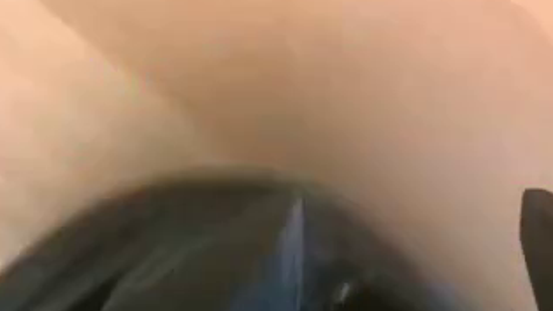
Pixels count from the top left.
Operator: How far away does the spot at pixel 120,176 sit from the point where this was shot (millimetres)? Roughly is fine. Just the number.
Robot: 183
Operator: From where this photo was taken, how far away is the spot at pixel 236,28 (millimetres)? Roughly is fine. Just the number.
Robot: 169
Operator: Distance of the spot at pixel 378,32 from the lens (millimetres)? Roughly is fine. Just the number.
Robot: 169
Operator: Tell me the distance between the spot at pixel 236,28 and the spot at pixel 120,176. Use millimetres. Roughly is fine. Just the number.
Robot: 57
Operator: Using depth, how far is the spot at pixel 378,32 from the spot at pixel 311,164 (millimetres)? Roughly is fine. Just the number.
Robot: 46
